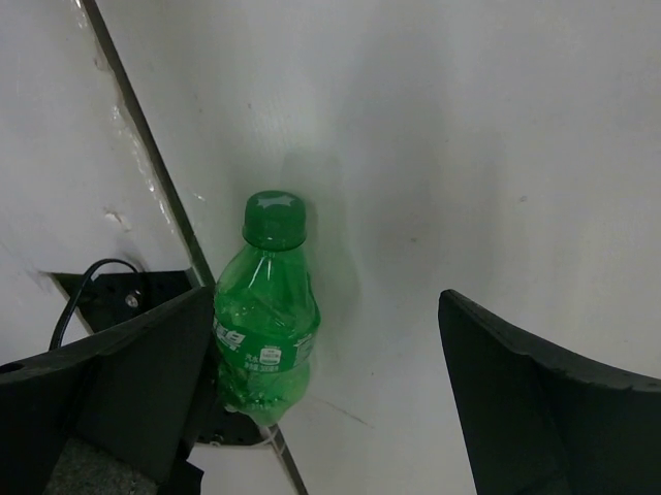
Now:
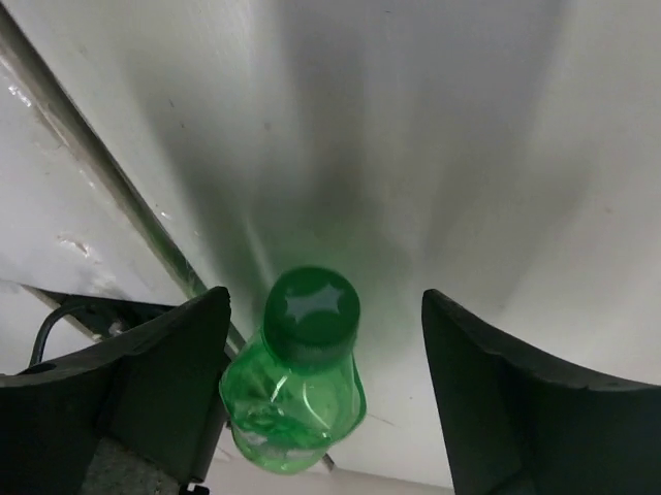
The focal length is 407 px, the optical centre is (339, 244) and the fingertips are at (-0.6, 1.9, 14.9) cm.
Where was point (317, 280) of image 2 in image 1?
[276, 190]
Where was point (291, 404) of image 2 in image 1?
[260, 286]
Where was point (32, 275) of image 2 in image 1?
[79, 252]
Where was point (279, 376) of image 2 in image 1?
[256, 261]
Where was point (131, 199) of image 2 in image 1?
[158, 166]
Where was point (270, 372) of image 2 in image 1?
[248, 265]
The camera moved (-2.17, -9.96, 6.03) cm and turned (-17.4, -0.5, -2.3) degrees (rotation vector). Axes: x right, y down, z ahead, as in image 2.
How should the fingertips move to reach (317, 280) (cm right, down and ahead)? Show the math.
Match in image 1: (276, 190)
Lens distortion: small
Corrected for the turn = (276, 190) rotated by (17.4, 0.5, 2.3) degrees = (279, 52)
Shift in y = 52 - 280 = -228 px
Pixels from centre = 52 - 244 = -192 px
Depth = (focal length * move down - pixels from centre * move ahead) / shift = (407 * (-9.96) - (-192) * 6.03) / (-228) = (-4053.72 - (-1157.76)) / (-228) = -2895.96 / (-228) = 12.7 cm
Right of the camera = (x - centre x) * depth / focal length = (317 - 339) * 12.7 / 407 = -0.7 cm
Down from the camera = (y - centre y) * depth / focal length = (280 - 244) * 12.7 / 407 = 1.1 cm
Offset = (right, down, depth) - fingertips = (-0.7, 1.1, 12.7) - (-0.6, 1.9, 14.9) = (-0.1, -0.8, -2.2) cm
If I closed now, would that point be between the fingertips? no
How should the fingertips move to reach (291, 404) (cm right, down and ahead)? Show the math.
Match in image 1: (260, 286)
Lens distortion: small
Corrected for the turn = (260, 286) rotated by (17.4, 0.5, 2.3) degrees = (263, 158)
Shift in y = 158 - 404 = -246 px
Pixels from centre = 158 - 244 = -86 px
Depth = (focal length * move down - pixels from centre * move ahead) / shift = (407 * (-9.96) - (-86) * 6.03) / (-246) = (-4053.72 - (-518.58)) / (-246) = -3535.14 / (-246) = 14.4 cm
Right of the camera = (x - centre x) * depth / focal length = (291 - 339) * 14.4 / 407 = -1.7 cm
Down from the camera = (y - centre y) * depth / focal length = (404 - 244) * 14.4 / 407 = 5.7 cm
Offset = (right, down, depth) - fingertips = (-1.7, 5.7, 14.4) - (-0.6, 1.9, 14.9) = (-1.1, 3.8, -0.5) cm
If I closed now, would that point be between the fingertips? no
